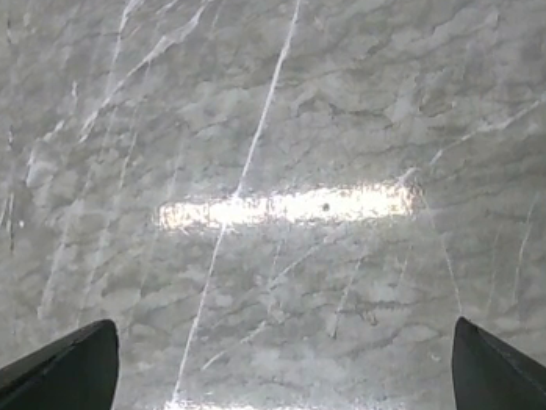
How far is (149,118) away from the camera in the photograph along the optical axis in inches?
13.91

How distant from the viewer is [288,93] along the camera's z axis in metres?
0.317

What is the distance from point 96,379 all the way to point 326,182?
189 mm

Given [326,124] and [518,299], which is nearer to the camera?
[518,299]

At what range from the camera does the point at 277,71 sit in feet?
1.051

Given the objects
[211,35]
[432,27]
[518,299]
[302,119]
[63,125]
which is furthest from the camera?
[63,125]

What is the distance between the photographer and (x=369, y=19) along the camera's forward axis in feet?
0.989

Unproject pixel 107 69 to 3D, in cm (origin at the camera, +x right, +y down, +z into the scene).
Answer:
(-9.6, -7.8, 37.0)

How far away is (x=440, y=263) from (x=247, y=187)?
107mm

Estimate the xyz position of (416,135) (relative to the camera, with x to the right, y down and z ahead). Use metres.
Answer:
(0.067, -0.032, 0.286)

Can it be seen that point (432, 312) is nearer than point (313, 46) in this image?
Yes

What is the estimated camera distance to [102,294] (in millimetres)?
357

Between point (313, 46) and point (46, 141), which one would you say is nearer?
point (313, 46)

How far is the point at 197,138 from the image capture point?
0.338 metres

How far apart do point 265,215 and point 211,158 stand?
0.044m

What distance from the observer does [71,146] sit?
377mm

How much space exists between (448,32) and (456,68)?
17 mm

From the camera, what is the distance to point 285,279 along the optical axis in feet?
1.010

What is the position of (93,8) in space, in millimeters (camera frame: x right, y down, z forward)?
(-106, -115, 378)

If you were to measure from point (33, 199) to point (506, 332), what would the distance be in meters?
0.286

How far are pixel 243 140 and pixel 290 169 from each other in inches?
1.25

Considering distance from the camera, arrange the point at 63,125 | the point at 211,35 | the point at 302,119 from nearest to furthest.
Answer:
the point at 302,119, the point at 211,35, the point at 63,125

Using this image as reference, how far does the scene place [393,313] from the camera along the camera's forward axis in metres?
0.282
